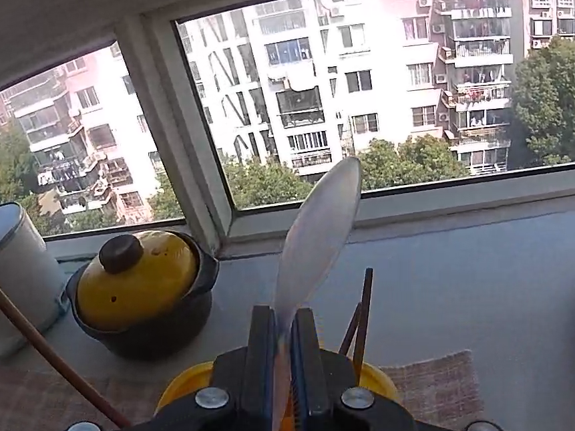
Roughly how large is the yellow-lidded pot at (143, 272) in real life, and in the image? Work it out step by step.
True size ~ 14.0 cm
Edge pixels: (101, 248), (194, 338)
Apparent size = sqrt((194 - 101)**2 + (338 - 248)**2) = 129 px
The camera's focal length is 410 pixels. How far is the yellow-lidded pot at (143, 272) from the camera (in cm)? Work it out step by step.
Depth = focal length * true size / apparent size = 410 * 14.0 / 129 = 44.5 cm
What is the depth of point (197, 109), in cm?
49.3
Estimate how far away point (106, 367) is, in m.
0.436
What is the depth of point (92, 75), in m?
0.486
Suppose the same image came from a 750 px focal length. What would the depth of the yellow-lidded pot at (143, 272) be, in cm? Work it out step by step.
Depth = focal length * true size / apparent size = 750 * 14.0 / 129 = 81.4 cm
